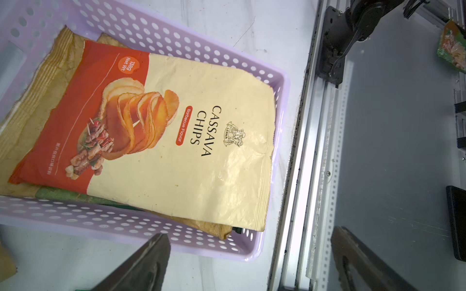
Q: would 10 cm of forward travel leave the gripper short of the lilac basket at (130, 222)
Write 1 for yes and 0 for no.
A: 0
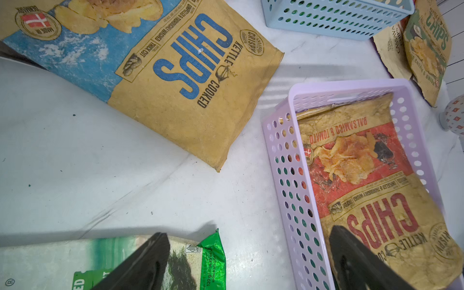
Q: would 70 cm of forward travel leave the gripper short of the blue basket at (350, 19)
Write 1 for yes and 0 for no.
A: 0
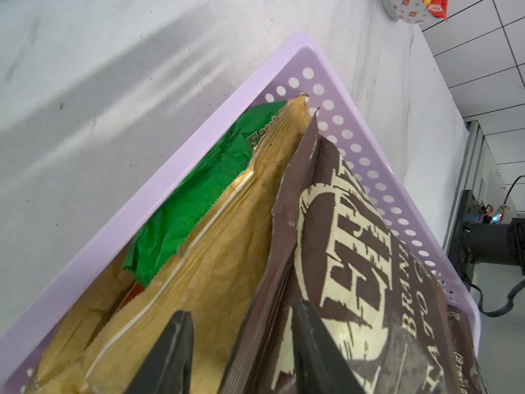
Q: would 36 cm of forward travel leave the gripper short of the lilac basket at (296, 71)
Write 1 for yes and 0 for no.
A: 0
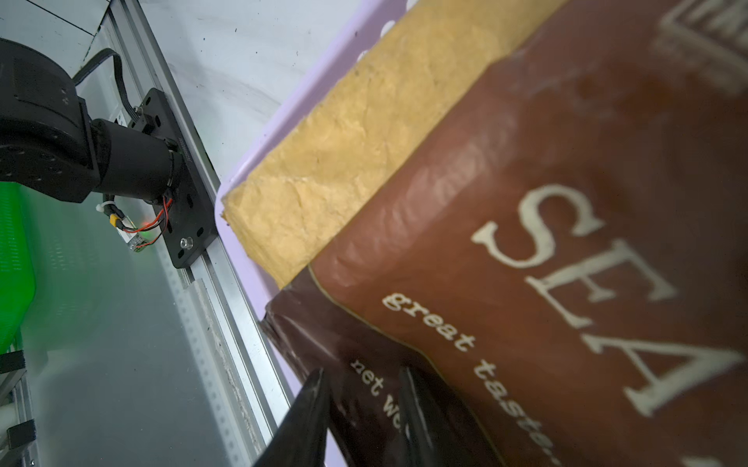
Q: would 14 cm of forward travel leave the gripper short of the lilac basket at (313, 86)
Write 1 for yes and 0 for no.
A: 0
